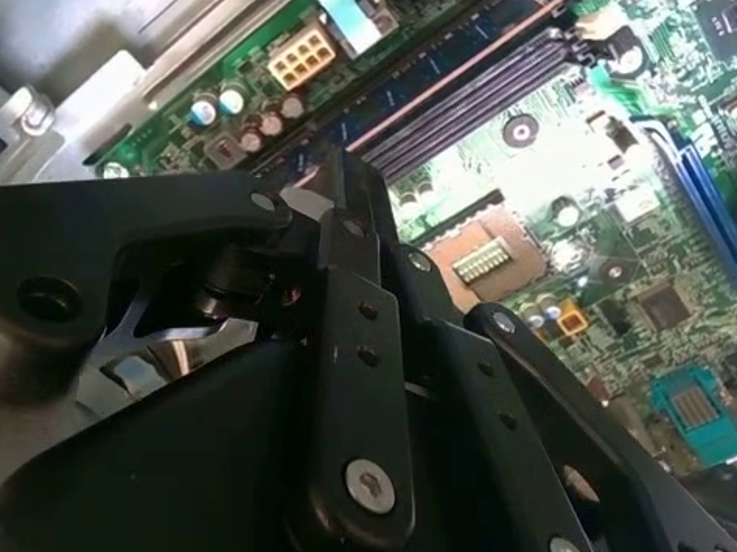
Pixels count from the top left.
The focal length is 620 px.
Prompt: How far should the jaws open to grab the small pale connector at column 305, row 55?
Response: 1.2 cm

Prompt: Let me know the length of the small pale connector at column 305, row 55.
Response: 2.0 cm

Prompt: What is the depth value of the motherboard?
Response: 20.1 cm

